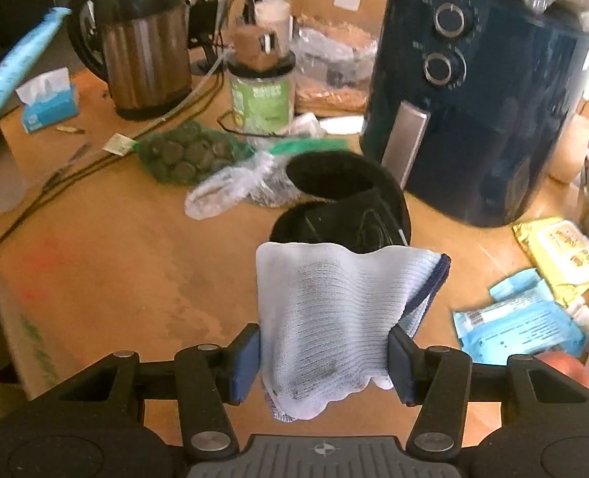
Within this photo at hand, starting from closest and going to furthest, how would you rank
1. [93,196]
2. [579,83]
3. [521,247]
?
[579,83] < [521,247] < [93,196]

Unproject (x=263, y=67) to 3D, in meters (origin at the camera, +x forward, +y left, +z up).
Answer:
(0.482, 0.045, 0.233)

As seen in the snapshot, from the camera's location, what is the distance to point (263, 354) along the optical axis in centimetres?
13.7

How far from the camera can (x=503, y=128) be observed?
0.34 m

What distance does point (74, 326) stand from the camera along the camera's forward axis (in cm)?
36.0

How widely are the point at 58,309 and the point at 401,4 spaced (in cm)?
51.0

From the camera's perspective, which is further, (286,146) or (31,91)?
(31,91)

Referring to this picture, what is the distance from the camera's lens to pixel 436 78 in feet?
1.14

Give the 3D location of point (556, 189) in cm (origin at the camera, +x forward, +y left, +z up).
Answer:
(52.2, -43.4, 8.5)

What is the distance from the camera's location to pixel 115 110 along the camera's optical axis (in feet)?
2.11

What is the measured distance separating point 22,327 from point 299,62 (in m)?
0.62

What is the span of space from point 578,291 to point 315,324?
14.92 inches

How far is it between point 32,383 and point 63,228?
35.2 cm

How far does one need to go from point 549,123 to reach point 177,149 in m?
0.46

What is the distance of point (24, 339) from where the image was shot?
0.596 feet

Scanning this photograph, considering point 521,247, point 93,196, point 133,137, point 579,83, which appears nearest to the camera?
point 579,83

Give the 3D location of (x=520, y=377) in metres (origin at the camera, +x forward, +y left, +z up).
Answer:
(0.071, -0.050, -0.032)

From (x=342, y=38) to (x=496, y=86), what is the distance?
0.46 meters

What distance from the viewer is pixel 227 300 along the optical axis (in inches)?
15.29

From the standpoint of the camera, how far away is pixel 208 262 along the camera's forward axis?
41.9 cm

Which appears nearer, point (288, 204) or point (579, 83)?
point (579, 83)

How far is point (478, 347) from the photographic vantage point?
13.07 inches

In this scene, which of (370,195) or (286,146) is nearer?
(370,195)
